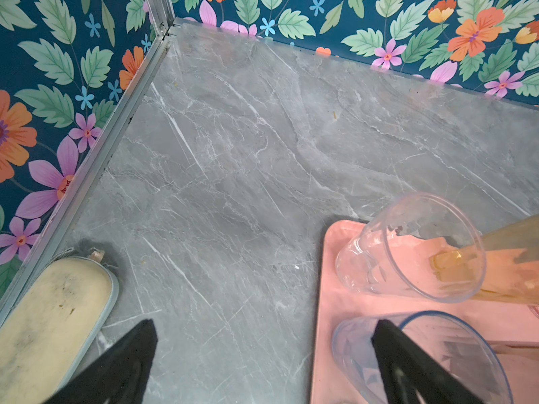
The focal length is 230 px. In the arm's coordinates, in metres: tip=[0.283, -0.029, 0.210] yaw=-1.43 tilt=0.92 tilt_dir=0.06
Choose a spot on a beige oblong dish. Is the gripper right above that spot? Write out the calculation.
Beige oblong dish: at (37, 315)
Where the gripper would land: (252, 323)
Offset right in the picture ≈ -0.207 m
Offset up in the picture ≈ 0.007 m
Picture right, in the arm's axes = (cos(yaw), sin(yaw)) = (cos(-1.43), sin(-1.43)) = (0.140, -0.990)
Picture up, in the arm's axes = (-sin(yaw), cos(yaw)) = (0.990, 0.140)
Move = offset right · picture right + offset up · picture up = -0.207 · (0.140, -0.990) + 0.007 · (0.990, 0.140) = (-0.022, 0.206) m
New position = tip + move = (0.283, -0.029) + (-0.022, 0.206) = (0.261, 0.177) m
Distance to move = √((-0.022)² + 0.206²) = 0.207 m
Lined up (within 0.02 m)? 0.207 ≥ 0.02, so no
